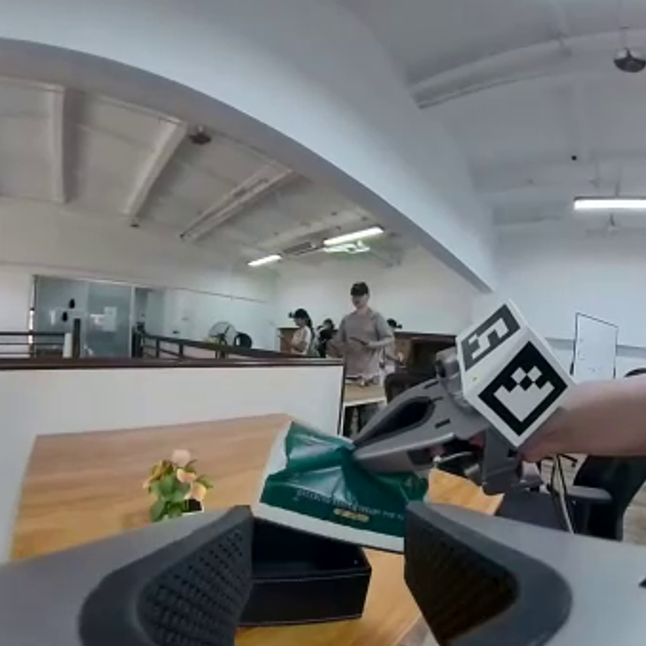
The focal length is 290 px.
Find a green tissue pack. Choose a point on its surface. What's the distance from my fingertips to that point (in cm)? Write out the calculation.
Where the fingertips would meet: pixel (343, 493), depth ≈ 11.0 cm
Green tissue pack: pixel (315, 490), depth ≈ 22.9 cm
Forward = object depth - fingertip depth = 22.9 - 11.0 = 11.9 cm
Right of the fingertips ≈ -1.5 cm
Down from the fingertips ≈ 5.6 cm
Total distance = √(forward² + right² + down²) = √(11.9² + (-1.5)² + 5.6²) = 13.2 cm
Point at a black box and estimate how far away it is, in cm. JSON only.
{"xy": [311, 578], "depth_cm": 28.7}
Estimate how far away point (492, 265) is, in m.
3.878
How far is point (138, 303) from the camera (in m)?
4.873
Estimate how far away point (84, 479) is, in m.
0.535
